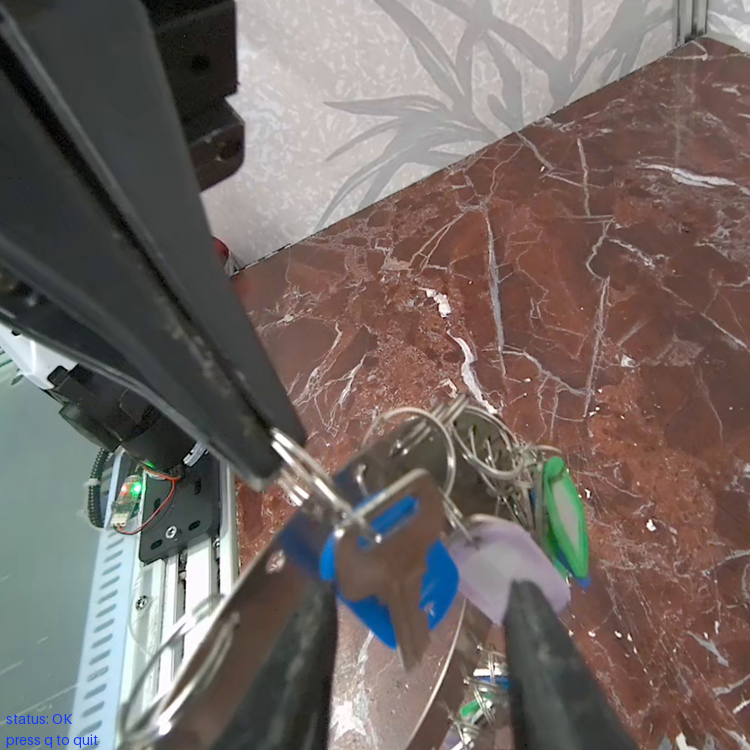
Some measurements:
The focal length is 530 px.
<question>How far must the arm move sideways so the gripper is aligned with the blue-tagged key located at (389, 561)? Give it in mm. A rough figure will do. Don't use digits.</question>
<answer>four millimetres left</answer>
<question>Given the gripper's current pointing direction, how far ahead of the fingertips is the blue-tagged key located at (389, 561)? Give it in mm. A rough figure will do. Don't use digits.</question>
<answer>ten millimetres</answer>
